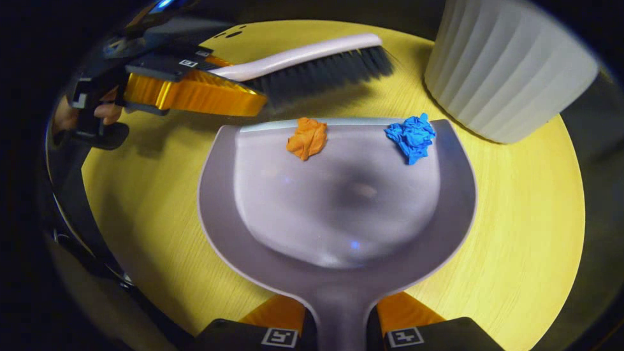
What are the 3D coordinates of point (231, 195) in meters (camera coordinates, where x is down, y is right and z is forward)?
(0.019, -0.070, 0.167)

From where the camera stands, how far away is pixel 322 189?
165 millimetres

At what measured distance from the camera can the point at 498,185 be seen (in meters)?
0.153

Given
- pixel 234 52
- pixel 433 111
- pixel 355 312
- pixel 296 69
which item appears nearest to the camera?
pixel 355 312

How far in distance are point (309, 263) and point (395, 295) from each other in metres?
0.069

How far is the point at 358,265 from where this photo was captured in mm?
133

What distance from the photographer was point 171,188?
8.31 inches

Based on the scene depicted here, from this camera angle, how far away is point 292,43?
334 mm

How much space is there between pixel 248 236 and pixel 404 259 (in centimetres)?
12.0

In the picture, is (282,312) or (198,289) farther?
(198,289)

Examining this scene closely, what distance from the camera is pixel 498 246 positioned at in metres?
0.126

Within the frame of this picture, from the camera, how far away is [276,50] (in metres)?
0.329

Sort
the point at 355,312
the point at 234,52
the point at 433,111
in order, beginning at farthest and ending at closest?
1. the point at 234,52
2. the point at 433,111
3. the point at 355,312

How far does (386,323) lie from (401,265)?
5.6cm

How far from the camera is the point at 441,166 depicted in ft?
0.483

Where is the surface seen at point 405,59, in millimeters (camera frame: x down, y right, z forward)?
(-225, 145, 263)

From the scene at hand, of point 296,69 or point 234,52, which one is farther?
point 234,52

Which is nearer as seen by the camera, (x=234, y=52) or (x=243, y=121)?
(x=243, y=121)

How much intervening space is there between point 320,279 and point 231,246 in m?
0.066

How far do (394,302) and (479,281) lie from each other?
0.388 ft

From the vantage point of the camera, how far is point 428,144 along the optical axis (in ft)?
0.506

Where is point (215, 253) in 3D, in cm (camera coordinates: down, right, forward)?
(8.2, -9.5, 16.7)

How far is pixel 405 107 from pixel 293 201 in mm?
178
